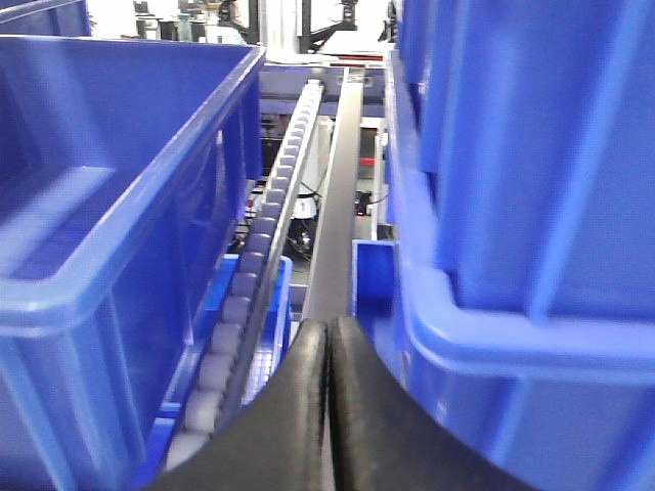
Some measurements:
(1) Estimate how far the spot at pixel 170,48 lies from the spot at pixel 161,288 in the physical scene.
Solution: About 363 mm.
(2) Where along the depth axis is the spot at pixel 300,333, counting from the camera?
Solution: About 105 mm.
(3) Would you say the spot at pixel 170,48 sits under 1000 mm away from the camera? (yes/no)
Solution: Yes.
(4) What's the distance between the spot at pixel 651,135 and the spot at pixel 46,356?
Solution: About 251 mm.
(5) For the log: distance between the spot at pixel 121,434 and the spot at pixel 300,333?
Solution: About 234 mm.
